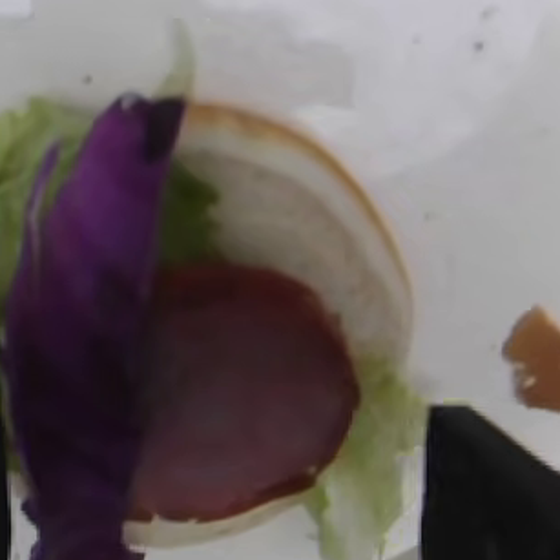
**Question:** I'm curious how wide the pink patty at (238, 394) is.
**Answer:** It's about 3.8 cm across.

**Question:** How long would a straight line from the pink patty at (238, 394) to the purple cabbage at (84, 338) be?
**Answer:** Approximately 3.1 cm.

